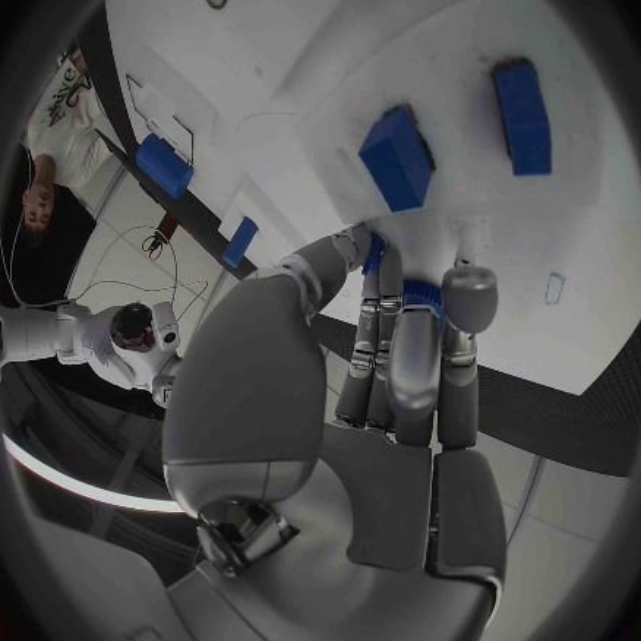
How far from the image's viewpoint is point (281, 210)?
14.4cm

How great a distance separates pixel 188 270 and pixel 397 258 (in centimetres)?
162.7

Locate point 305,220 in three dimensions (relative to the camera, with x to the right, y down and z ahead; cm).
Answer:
(-1.2, -6.0, 13.9)

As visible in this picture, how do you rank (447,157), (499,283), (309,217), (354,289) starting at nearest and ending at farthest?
(447,157), (499,283), (309,217), (354,289)

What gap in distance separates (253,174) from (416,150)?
0.117 metres

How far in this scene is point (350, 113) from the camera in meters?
0.053

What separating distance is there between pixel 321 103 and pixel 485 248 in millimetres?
88

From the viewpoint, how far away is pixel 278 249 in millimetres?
182

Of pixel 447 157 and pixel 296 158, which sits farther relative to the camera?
pixel 296 158

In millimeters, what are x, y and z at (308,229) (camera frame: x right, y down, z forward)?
(-10, -57, 147)

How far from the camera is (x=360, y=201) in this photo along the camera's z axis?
0.291 ft

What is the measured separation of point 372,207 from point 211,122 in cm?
10.5

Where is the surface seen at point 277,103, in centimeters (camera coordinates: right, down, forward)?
(-2.0, -7.9, 6.7)

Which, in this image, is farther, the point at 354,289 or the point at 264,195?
the point at 354,289

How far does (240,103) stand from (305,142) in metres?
0.044

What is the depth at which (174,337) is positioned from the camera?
0.857 feet

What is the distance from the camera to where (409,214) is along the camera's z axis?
8.5cm

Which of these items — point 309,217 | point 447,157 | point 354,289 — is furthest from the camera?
point 354,289

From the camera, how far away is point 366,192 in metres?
0.082

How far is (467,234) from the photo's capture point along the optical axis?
0.222ft

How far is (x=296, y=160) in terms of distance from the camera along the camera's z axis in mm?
93

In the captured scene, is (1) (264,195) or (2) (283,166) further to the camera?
(1) (264,195)

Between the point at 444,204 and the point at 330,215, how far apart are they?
0.237 feet
